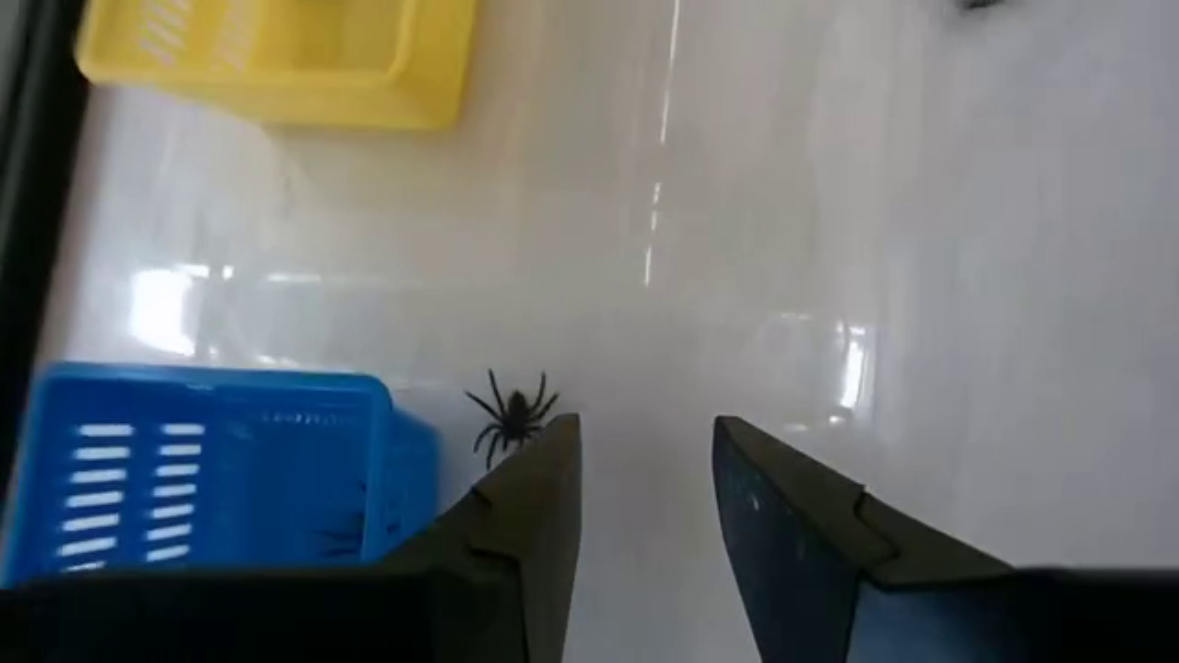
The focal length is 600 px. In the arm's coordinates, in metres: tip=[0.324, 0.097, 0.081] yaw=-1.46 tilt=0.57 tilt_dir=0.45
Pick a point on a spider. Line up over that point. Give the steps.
Spider: at (513, 413)
Going straight down, the gripper lands at: (682, 443)
Offset right in the picture ≈ -0.056 m
Offset up in the picture ≈ 0.009 m
Picture right, in the arm's axes = (cos(yaw), sin(yaw)) = (cos(-1.46), sin(-1.46)) = (0.111, -0.994)
Picture up, in the arm's axes = (-sin(yaw), cos(yaw)) = (0.994, 0.111)
Move = offset right * picture right + offset up * picture up = -0.056 * (0.111, -0.994) + 0.009 * (0.994, 0.111) = (0.003, 0.057) m
Target = tip + move = (0.324, 0.097) + (0.003, 0.057) = (0.327, 0.154) m
Length of the move = sqrt(0.003^2 + 0.057^2) = 0.057 m
Lined up before moving (within 0.02 m)? 0.057 >= 0.02, so no
